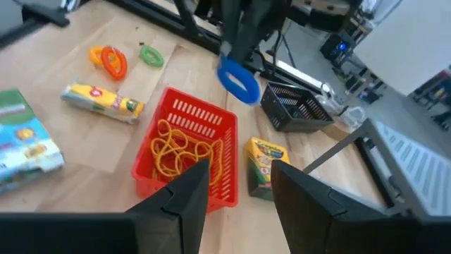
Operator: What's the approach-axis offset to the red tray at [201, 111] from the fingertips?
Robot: 0.236 meters
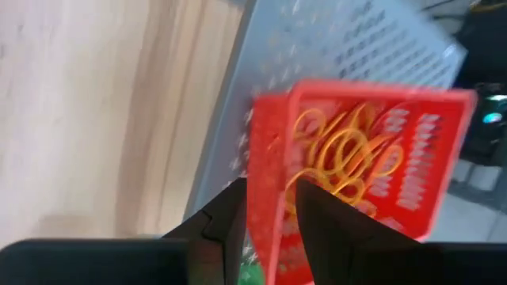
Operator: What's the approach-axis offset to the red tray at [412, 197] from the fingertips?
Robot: 0.083 meters
